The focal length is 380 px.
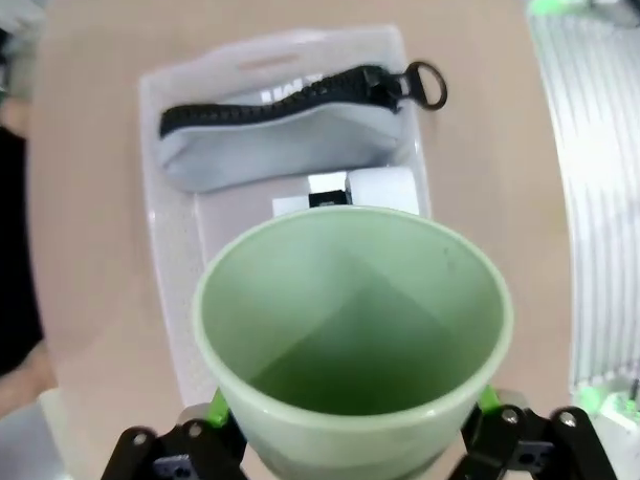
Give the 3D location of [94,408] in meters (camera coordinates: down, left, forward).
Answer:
(0.200, 0.271, 0.368)

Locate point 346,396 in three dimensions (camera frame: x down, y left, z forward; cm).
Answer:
(7.4, -1.2, 16.9)

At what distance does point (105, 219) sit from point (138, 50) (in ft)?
0.627

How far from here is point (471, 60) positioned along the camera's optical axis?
33.5 cm

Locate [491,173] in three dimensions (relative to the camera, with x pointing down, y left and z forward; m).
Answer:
(-0.065, -0.165, 0.337)

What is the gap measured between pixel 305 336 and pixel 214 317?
0.183ft

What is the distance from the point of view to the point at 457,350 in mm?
122

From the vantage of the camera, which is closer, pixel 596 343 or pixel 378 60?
pixel 378 60

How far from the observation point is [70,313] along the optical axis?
1.202 ft

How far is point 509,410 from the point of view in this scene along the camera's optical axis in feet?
0.325

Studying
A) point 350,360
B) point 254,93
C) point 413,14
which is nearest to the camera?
point 350,360

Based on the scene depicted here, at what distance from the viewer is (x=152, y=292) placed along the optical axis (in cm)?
36.0

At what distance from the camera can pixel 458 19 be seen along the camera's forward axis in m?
0.335

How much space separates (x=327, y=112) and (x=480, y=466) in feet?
0.746

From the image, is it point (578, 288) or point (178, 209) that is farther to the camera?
point (578, 288)

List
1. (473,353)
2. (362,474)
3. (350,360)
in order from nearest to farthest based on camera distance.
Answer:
1. (362,474)
2. (473,353)
3. (350,360)

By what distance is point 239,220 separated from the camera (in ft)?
1.162

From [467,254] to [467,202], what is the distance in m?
0.247

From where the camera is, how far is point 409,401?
0.152 m

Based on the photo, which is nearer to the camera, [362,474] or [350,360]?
[362,474]

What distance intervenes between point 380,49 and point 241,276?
235 mm

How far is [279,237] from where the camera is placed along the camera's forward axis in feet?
0.425

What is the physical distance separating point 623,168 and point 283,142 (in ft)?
1.774
